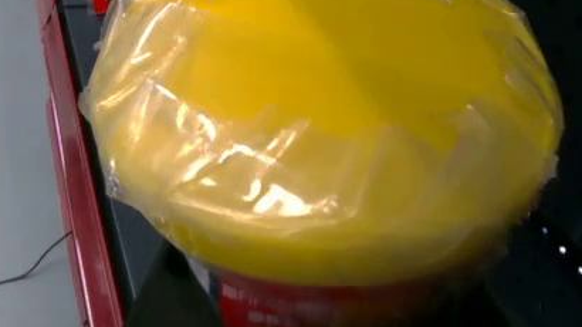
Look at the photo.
Depth estimate for pixel (19, 236), please.
[A] 2497 mm
[B] 633 mm
[C] 319 mm
[D] 1257 mm
Answer: [D]
Report the depth value at pixel (16, 222).
[A] 2036 mm
[B] 5116 mm
[C] 1284 mm
[D] 3227 mm
Answer: [C]
distance camera pixel (83, 204)
[A] 1668 mm
[B] 369 mm
[C] 610 mm
[D] 1009 mm
Answer: [B]
Next, the distance between pixel (24, 138) and pixel (83, 204).
[A] 660 mm
[B] 1319 mm
Answer: [B]
Which has more distance from the camera: pixel (73, 177) or pixel (24, 138)?
[A] pixel (24, 138)
[B] pixel (73, 177)
Answer: [A]
Say whether pixel (114, 216) is located less than 200 mm from the camera that shot this.
[A] No
[B] Yes
Answer: [A]
Tell me the distance from the viewpoint to pixel (524, 267).
[A] 111 mm
[B] 379 mm
[C] 205 mm
[D] 60 mm
Answer: [B]
How far is pixel (114, 216) located from pixel (16, 222)?
[A] 3165 mm
[B] 2254 mm
[C] 1606 mm
[D] 1144 mm
Answer: [D]
